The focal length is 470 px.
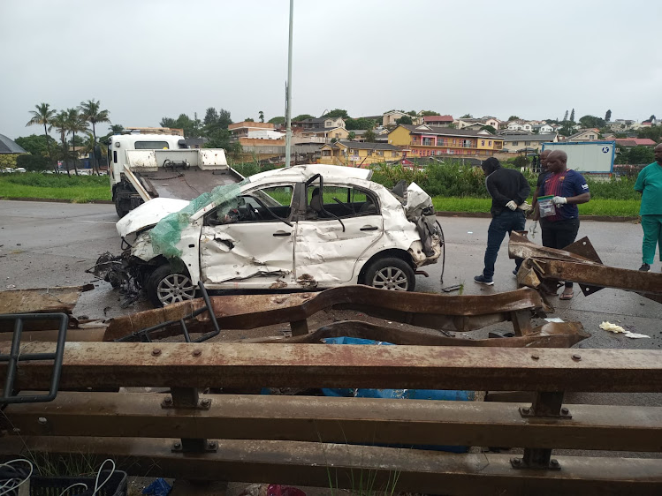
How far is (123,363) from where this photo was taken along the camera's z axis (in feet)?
6.07

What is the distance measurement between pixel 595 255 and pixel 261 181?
3911 millimetres

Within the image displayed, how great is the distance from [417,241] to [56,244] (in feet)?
28.4

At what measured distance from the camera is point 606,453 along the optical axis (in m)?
3.02

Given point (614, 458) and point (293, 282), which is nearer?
point (614, 458)

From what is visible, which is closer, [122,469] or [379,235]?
[122,469]

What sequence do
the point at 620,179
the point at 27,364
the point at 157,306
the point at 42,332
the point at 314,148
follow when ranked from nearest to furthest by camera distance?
the point at 27,364 < the point at 42,332 < the point at 157,306 < the point at 620,179 < the point at 314,148

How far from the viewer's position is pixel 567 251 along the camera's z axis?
4.74m

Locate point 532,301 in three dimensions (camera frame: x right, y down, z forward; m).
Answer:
(1.44, 0.38, 3.34)

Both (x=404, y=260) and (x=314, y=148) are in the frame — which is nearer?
(x=404, y=260)

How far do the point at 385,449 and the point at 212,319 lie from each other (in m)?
1.25

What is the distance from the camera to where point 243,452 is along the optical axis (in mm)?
2097

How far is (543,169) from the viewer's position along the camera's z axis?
26.8ft

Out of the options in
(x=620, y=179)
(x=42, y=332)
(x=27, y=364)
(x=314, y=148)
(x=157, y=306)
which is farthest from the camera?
(x=314, y=148)

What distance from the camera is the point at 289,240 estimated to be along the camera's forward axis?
5925mm

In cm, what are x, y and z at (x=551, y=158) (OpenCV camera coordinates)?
(307, -125, 655)

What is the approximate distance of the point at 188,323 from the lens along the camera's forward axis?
2933 millimetres

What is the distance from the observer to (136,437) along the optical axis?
2.05m

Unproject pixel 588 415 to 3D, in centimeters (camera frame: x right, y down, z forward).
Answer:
(110, 72, 200)

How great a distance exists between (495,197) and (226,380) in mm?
5766

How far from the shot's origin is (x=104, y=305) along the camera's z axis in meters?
6.38

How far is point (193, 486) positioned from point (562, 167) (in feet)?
20.5

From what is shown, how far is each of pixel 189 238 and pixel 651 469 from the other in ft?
16.5
